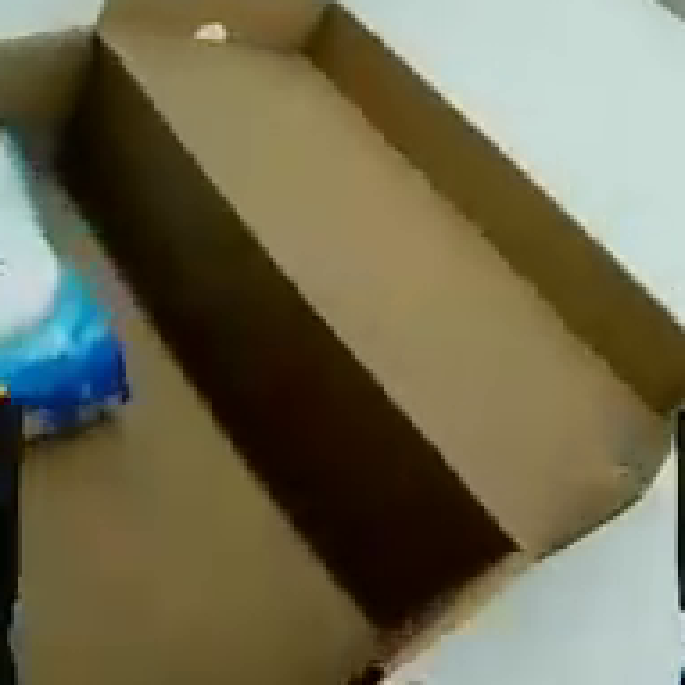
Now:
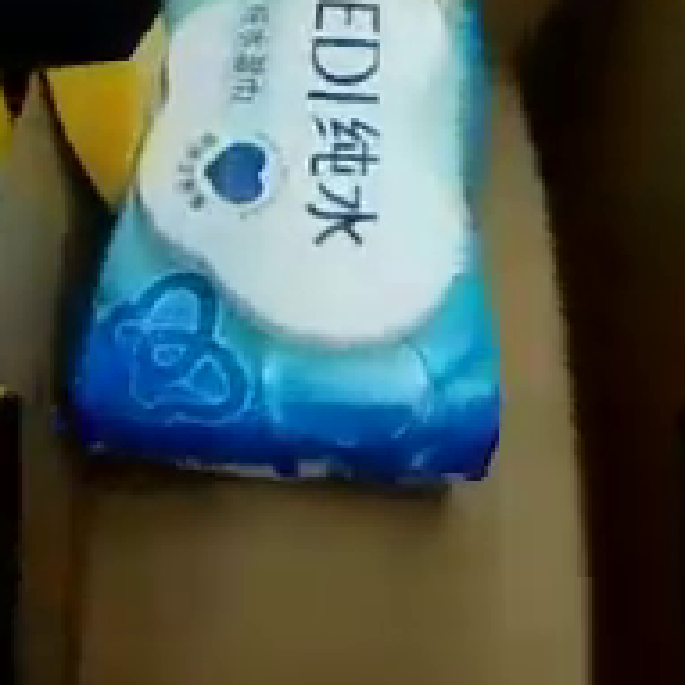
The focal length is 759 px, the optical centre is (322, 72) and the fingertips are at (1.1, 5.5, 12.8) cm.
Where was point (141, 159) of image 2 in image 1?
out of view
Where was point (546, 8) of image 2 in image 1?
[57, 119]
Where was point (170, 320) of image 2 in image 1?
out of view
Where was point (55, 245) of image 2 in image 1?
out of view
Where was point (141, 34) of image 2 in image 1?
out of view
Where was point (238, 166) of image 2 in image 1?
out of view
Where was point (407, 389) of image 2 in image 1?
[60, 343]
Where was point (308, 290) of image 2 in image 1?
out of view
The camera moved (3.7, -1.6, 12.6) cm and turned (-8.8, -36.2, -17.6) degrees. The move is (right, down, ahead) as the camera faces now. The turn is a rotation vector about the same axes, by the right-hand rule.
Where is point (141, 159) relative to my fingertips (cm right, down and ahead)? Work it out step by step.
Match in image 1: out of view, so can't triangulate
Estimated depth ≈ 17.1 cm
Right of the camera = (x - centre x) * depth / focal length = (141 - 322) * 17.1 / 759 = -4.1 cm
Down from the camera = (y - centre y) * depth / focal length = (159 - 72) * 17.1 / 759 = 2.0 cm
From the fingertips = (right, down, depth) - fingertips = (-4.1, 2.0, 17.1) - (1.1, 5.5, 12.8) = (-5.2, -3.5, 4.3) cm
Would closing now pinch that exact spot? no
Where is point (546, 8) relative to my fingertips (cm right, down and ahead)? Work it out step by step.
Match in image 1: (57, 119)
Lens distortion: too large to triangulate
Estimated depth ≈ 24.5 cm
Right of the camera ≈ 7.5 cm
Down from the camera ≈ -2.1 cm
From the fingertips = (right, down, depth) - fingertips = (7.5, -2.1, 24.5) - (1.1, 5.5, 12.8) = (6.4, -7.6, 11.7) cm
Would closing now pinch that exact spot? no
